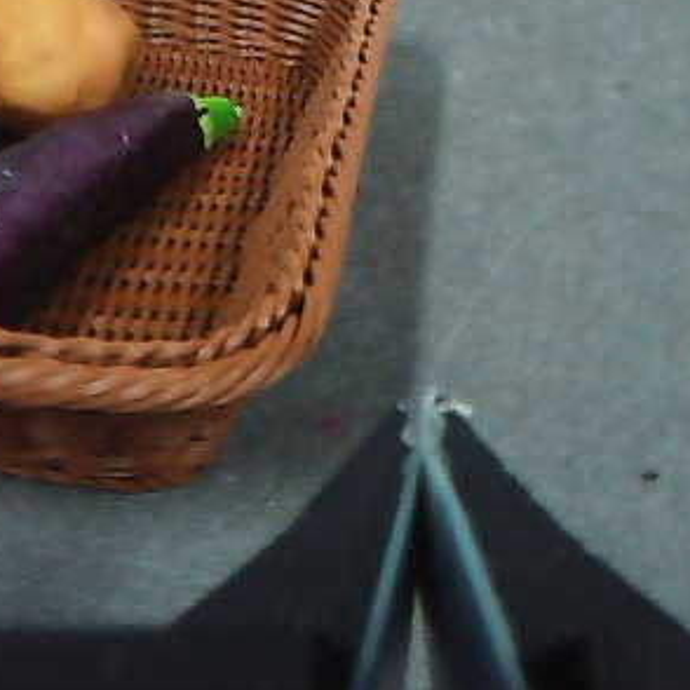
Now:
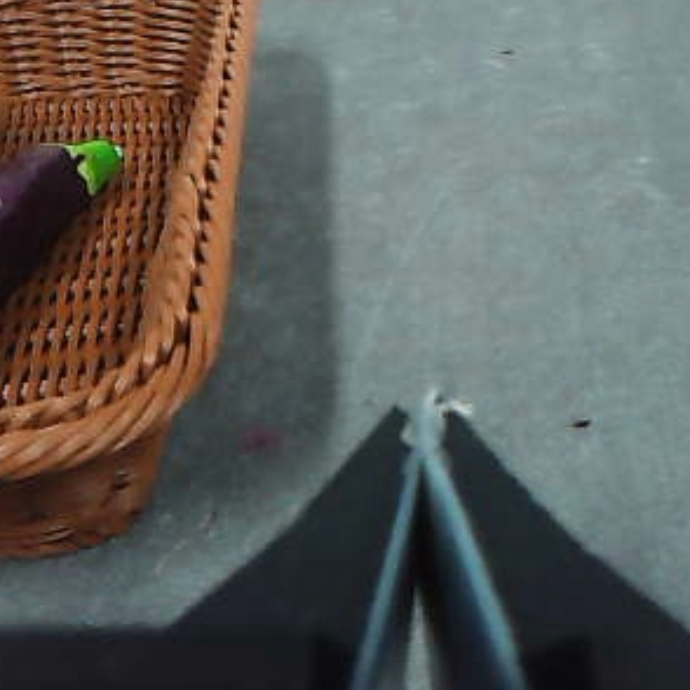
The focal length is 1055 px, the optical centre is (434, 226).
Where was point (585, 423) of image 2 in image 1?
[653, 476]
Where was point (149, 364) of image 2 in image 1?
[260, 328]
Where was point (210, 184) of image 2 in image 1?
[336, 162]
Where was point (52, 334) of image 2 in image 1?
[149, 276]
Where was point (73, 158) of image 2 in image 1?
[197, 110]
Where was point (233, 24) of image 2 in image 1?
[373, 10]
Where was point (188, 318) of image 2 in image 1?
[304, 290]
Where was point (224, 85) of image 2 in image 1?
[359, 67]
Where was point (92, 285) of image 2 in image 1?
[194, 236]
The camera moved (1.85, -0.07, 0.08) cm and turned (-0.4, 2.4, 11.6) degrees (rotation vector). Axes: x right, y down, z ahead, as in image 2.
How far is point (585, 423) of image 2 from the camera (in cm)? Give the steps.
Same point in image 1: (653, 476)
Lens distortion: small
Without the rotation = (653, 476) rotated by (0.4, -2.4, -11.6) degrees = (652, 422)
Shift in x = 652 - 585 = 67 px
Pixels from centre = 652 - 434 = 218 px
Depth = (focal length * move right - pixels from centre * move ahead) / shift = (1055 * 1.85 - 218 * 0.08) / 67 = (1951.75 - 17.44) / 67 = 1934.31 / 67 = 28.9 cm
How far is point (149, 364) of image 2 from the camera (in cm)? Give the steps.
Same point in image 1: (260, 328)
Lens distortion: small
Without the rotation = (260, 328) rotated by (0.4, -2.4, -11.6) degrees = (238, 359)
Shift in x = 238 - 149 = 89 px
Pixels from centre = 238 - 434 = -196 px
Depth = (focal length * move right - pixels from centre * move ahead) / shift = (1055 * 1.85 - (-196) * 0.08) / 89 = (1951.75 - (-15.68)) / 89 = 1967.43 / 89 = 22.1 cm
